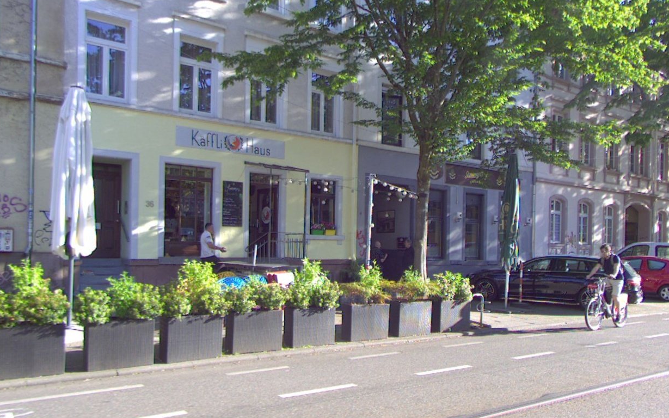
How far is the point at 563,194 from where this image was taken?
24.7 meters

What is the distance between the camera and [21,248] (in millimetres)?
11677

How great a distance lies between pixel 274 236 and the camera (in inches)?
628

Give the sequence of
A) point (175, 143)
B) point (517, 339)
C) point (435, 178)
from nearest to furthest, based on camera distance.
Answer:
point (517, 339)
point (175, 143)
point (435, 178)

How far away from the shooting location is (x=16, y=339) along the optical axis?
6.11 m

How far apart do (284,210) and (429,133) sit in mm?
5463

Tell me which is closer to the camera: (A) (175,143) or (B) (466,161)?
(A) (175,143)

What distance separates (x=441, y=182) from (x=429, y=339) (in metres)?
11.6

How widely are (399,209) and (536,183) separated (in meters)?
7.58

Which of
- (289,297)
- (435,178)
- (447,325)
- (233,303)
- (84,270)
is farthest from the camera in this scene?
(435,178)

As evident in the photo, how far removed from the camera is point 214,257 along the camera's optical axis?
46.3 ft

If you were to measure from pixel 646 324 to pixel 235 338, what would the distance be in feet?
28.9

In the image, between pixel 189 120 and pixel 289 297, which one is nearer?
pixel 289 297

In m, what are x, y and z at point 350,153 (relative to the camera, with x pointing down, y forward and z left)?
(-1.72, 17.49, -0.51)

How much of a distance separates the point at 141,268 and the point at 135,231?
0.90 metres

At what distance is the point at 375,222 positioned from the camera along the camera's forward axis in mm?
20387

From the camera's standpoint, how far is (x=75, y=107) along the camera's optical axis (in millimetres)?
8497

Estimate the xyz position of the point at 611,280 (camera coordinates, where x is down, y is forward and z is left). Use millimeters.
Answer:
(1542, 12075, -6210)

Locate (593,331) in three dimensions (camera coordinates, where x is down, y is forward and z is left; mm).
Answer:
(2245, 10180, -4928)

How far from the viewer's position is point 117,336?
22.2 feet

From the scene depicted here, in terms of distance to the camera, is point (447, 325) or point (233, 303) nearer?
point (233, 303)

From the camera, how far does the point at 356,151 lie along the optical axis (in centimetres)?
1778

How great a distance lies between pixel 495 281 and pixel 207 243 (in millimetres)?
8507
